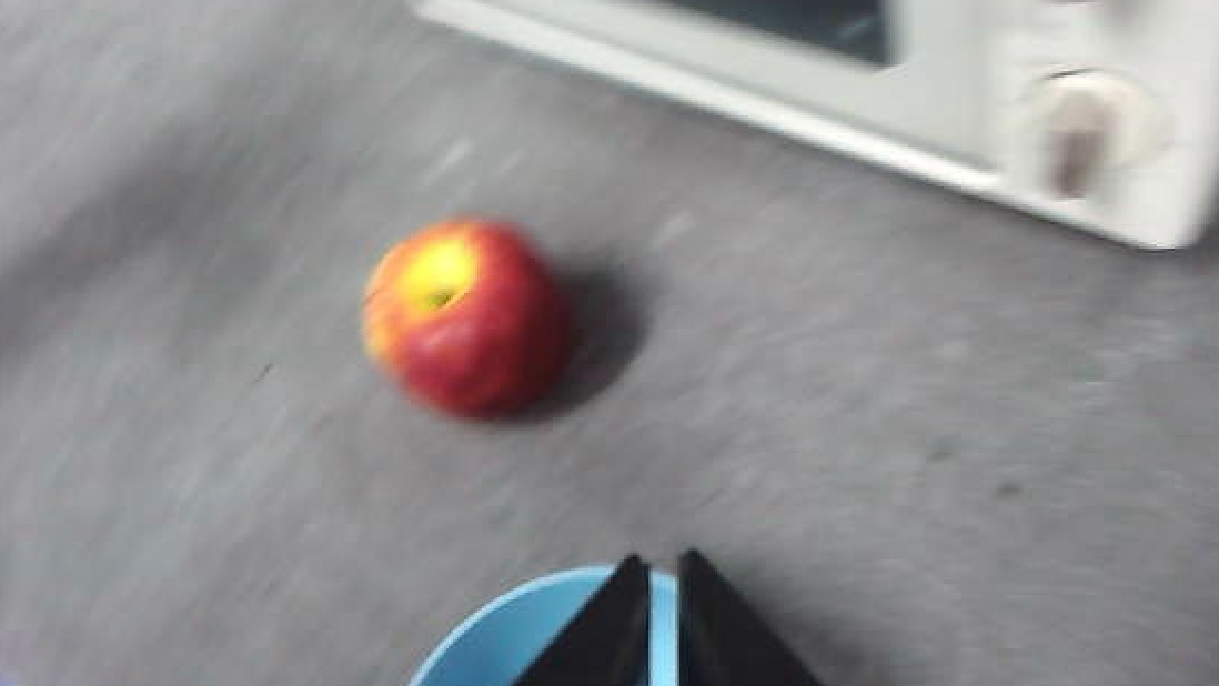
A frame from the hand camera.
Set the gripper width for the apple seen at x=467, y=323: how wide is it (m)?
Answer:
0.069 m.
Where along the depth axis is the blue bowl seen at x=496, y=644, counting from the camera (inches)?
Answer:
11.6 in.
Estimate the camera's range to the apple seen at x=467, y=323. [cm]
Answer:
34.2 cm.
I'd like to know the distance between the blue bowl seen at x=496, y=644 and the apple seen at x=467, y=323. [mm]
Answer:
108 mm.
